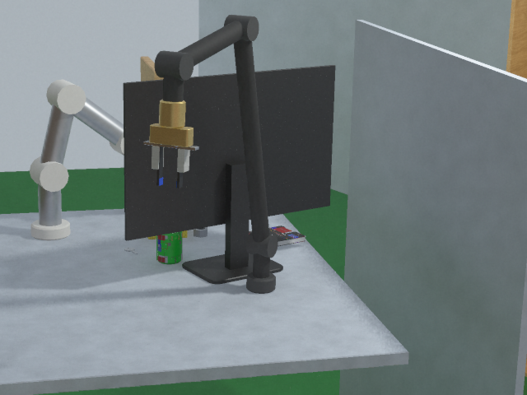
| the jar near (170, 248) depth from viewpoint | 2.86 m. |
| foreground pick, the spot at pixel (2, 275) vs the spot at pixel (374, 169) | The spot at pixel (2, 275). |
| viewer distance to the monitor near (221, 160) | 2.76 m. |
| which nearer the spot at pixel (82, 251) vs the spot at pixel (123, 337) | The spot at pixel (123, 337). |
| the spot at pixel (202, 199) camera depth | 2.76 m. |
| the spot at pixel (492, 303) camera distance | 2.54 m. |
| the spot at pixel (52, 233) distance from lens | 3.05 m. |
